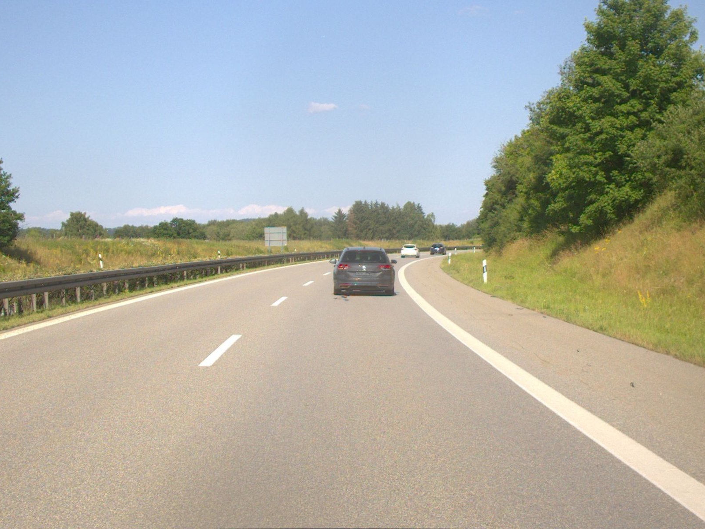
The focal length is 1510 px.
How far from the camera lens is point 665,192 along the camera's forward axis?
63.7 meters

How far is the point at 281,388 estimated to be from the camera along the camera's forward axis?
15729mm

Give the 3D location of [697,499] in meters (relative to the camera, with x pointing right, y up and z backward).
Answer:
(2.07, -1.40, -9.09)

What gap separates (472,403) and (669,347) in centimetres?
799

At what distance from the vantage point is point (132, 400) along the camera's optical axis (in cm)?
1436

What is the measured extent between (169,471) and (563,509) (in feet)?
8.93

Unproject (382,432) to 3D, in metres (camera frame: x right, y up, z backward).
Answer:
(0.24, -1.33, -12.11)

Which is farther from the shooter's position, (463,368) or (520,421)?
(463,368)

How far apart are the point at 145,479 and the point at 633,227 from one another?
55760mm

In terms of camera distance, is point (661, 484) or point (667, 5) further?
point (667, 5)

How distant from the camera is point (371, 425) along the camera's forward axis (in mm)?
12533

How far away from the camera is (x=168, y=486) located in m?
9.37

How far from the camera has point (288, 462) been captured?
10.4 metres

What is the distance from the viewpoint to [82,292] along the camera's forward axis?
1499 inches

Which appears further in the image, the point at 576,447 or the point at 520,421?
the point at 520,421

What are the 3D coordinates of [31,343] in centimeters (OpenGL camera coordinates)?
(-468, -114, -2195)

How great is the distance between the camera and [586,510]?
8692 millimetres

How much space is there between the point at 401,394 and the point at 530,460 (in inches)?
181

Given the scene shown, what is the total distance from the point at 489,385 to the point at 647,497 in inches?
272

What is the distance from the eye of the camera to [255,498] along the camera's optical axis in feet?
29.4

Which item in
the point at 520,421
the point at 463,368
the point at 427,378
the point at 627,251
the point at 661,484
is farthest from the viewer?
the point at 627,251

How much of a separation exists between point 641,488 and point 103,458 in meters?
3.67

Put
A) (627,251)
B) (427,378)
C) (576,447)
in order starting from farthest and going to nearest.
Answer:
(627,251), (427,378), (576,447)
